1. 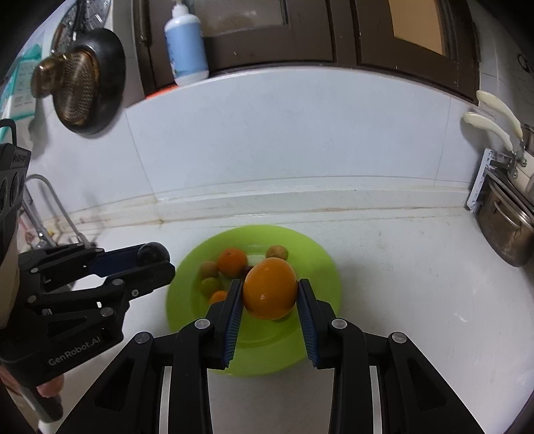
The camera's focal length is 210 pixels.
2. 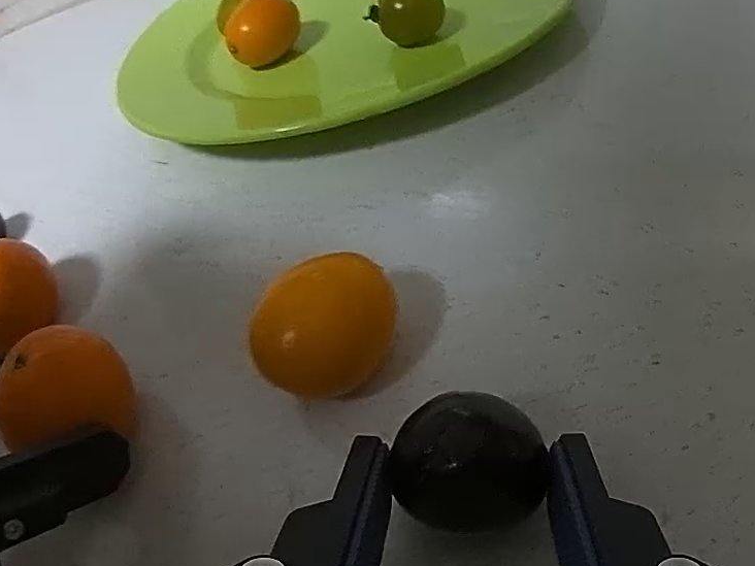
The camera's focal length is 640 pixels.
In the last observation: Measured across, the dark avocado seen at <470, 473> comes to 30 millimetres.
